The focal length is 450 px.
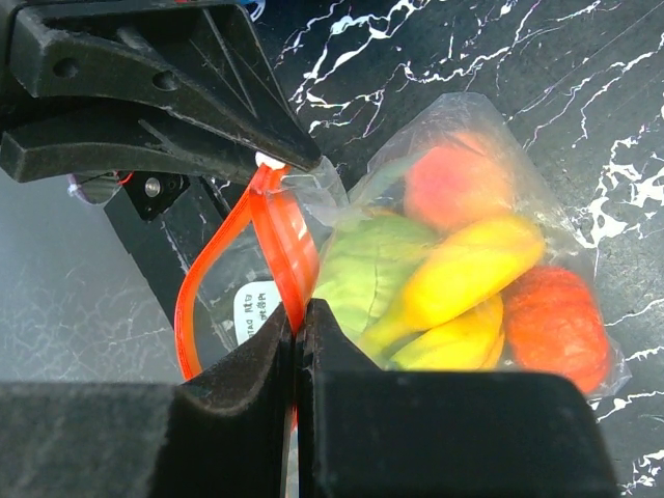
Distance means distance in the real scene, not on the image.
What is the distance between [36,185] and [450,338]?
0.551m

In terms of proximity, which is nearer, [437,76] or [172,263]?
[437,76]

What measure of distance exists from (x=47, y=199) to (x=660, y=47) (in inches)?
24.32

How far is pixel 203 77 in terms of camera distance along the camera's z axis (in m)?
0.177

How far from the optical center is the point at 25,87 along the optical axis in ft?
0.443

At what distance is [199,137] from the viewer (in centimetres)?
20.2

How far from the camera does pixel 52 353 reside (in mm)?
546

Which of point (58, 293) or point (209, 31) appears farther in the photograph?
point (58, 293)

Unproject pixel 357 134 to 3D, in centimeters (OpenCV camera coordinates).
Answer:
(2.1, -9.6, 38.0)

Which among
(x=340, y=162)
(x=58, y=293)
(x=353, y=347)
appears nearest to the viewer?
(x=353, y=347)

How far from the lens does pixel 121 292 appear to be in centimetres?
49.3

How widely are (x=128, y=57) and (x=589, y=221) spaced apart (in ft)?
0.990

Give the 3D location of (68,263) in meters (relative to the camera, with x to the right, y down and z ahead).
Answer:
(-0.314, 0.017, 0.528)

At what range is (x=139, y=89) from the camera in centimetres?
15.7

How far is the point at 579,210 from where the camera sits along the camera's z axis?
317mm

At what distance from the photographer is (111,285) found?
0.500m

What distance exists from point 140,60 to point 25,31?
0.105ft

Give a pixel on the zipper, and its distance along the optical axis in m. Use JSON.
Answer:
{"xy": [288, 249], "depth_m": 0.160}
